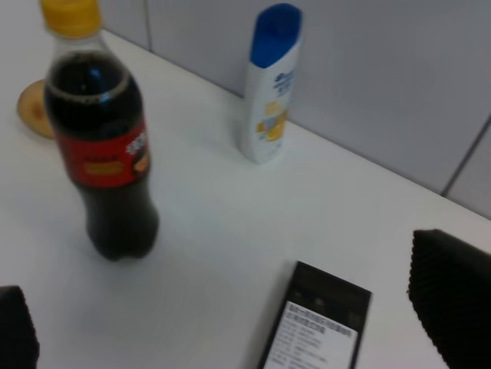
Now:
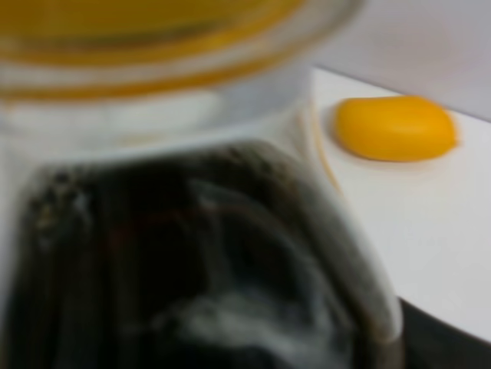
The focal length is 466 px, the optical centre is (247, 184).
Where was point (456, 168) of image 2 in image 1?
out of view
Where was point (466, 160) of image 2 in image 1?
out of view
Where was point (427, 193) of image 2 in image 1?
out of view
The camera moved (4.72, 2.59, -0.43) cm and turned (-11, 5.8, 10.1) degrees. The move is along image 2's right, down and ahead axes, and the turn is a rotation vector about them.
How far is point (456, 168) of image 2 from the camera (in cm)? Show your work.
Same point in image 1: out of view, so can't triangulate
Estimated depth ≈ 43.0 cm
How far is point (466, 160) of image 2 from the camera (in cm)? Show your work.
Same point in image 1: out of view, so can't triangulate
Estimated depth ≈ 43.5 cm
